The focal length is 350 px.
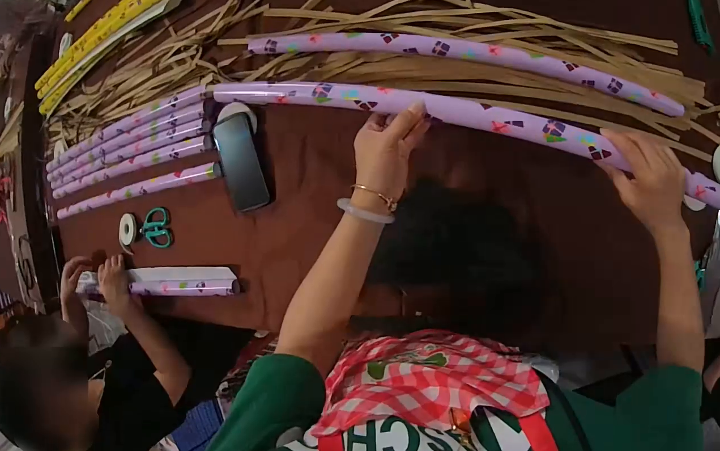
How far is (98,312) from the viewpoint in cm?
221.7

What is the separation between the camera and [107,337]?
6.594 feet

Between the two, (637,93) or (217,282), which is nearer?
(637,93)

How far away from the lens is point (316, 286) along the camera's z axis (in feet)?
1.199

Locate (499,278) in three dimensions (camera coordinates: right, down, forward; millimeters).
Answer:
(234, 87, 547)

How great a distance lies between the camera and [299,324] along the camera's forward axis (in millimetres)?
366

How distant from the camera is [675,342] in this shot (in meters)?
0.260

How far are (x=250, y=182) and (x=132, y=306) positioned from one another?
0.477 metres

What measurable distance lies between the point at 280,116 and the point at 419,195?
0.268m

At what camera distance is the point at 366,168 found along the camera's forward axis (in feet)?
1.208

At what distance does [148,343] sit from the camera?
70.5 centimetres

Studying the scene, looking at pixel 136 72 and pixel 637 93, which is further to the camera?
pixel 136 72

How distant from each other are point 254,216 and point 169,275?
0.895 ft

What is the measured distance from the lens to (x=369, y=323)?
22.91 inches

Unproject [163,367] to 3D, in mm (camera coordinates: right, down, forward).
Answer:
(-490, 323, 698)

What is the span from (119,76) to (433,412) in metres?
0.903

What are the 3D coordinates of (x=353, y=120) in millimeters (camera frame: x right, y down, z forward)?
(-13, -164, 528)

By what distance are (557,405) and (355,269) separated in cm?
24.6

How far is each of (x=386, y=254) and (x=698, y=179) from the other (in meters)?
0.468

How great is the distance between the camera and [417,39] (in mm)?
442
